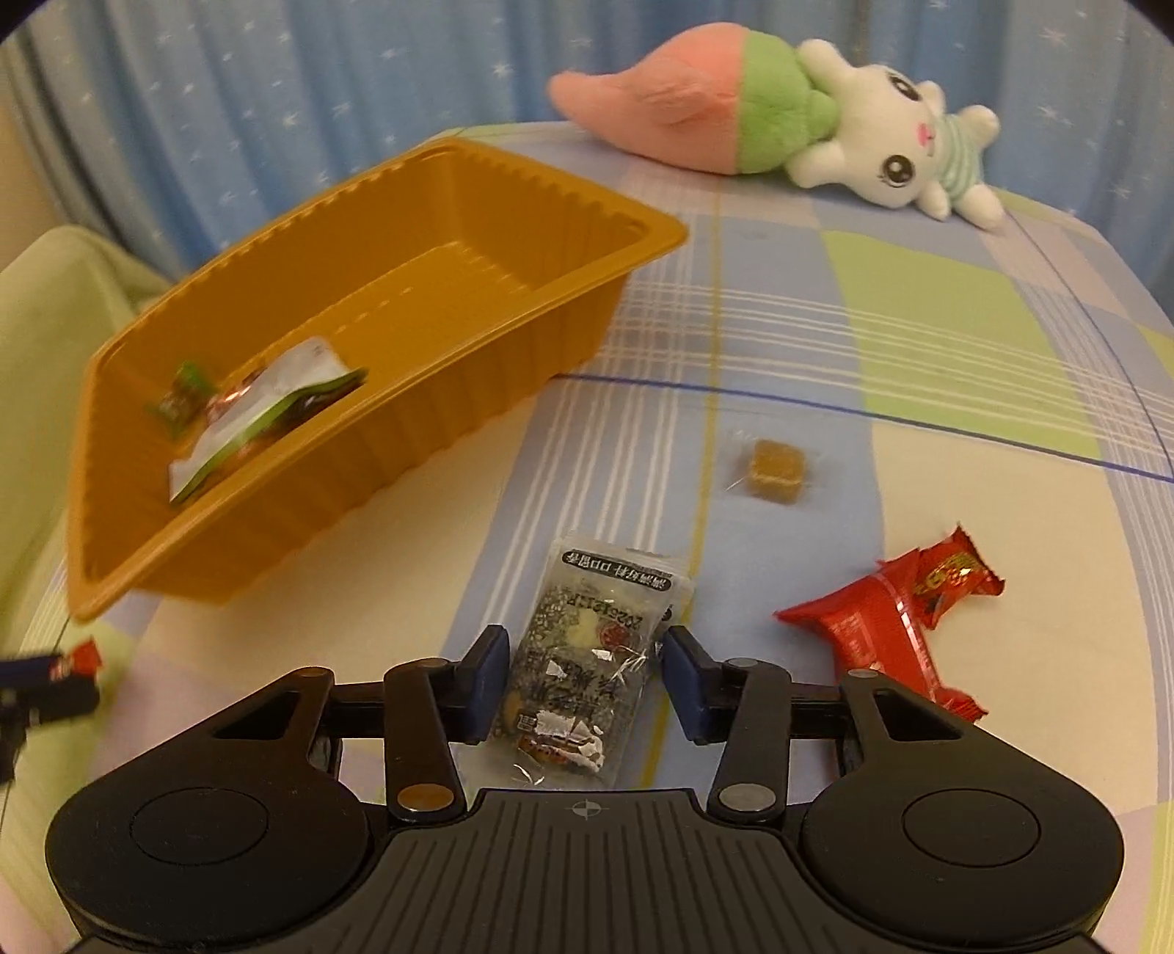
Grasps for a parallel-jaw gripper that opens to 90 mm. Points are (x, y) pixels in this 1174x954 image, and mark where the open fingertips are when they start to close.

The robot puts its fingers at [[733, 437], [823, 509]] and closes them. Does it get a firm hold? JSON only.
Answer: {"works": true}

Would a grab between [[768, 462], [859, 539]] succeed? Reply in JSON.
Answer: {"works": false, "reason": "finger_hits_object"}

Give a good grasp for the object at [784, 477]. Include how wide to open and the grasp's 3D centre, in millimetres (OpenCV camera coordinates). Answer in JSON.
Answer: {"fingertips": [[722, 459], [828, 487]], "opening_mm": 43, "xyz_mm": [72, -13, 200]}

